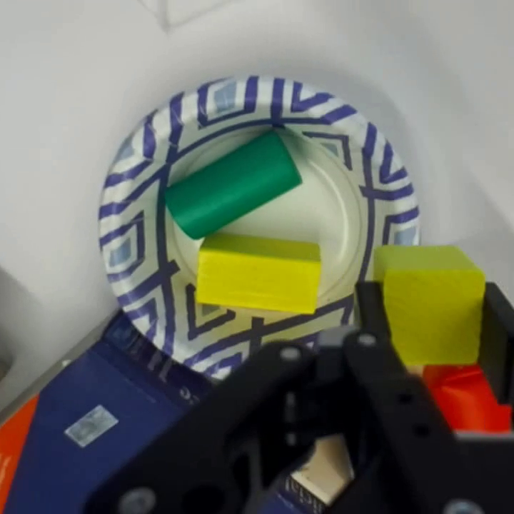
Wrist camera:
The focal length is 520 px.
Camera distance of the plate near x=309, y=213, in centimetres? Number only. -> 28.1
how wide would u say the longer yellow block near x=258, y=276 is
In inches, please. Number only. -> 1.5
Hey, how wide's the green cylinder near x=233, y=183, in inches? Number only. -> 1.2
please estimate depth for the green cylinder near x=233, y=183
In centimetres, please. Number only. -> 24.8
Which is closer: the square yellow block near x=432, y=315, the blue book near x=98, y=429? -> square yellow block
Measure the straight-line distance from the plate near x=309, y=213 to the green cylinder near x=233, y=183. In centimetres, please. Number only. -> 4.9
